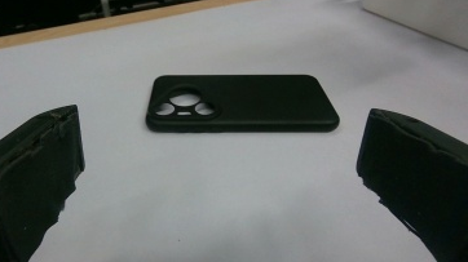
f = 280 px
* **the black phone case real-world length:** 6in
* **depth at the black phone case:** 10in
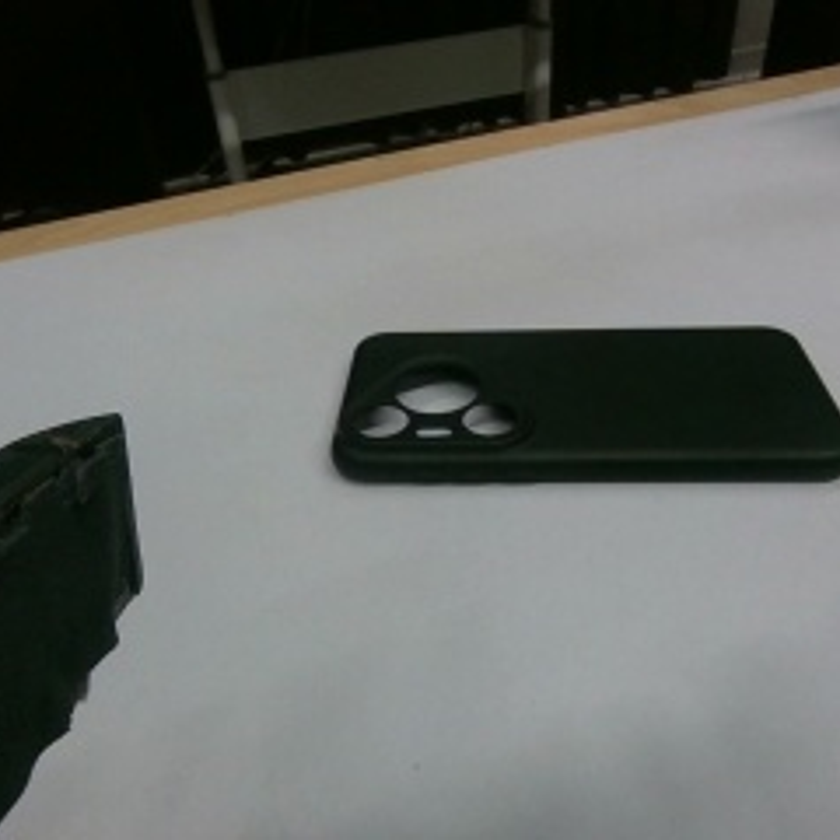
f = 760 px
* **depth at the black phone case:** 10in
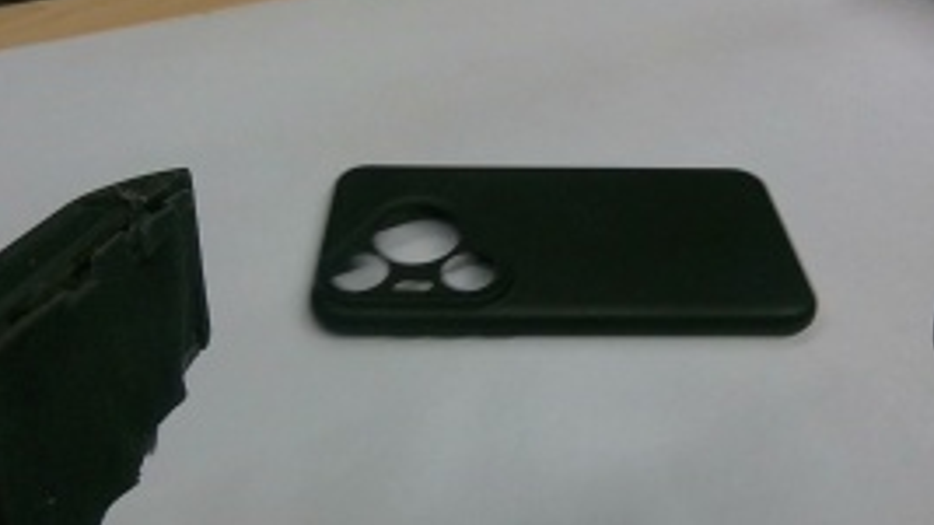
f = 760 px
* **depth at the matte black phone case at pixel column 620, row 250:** 10in
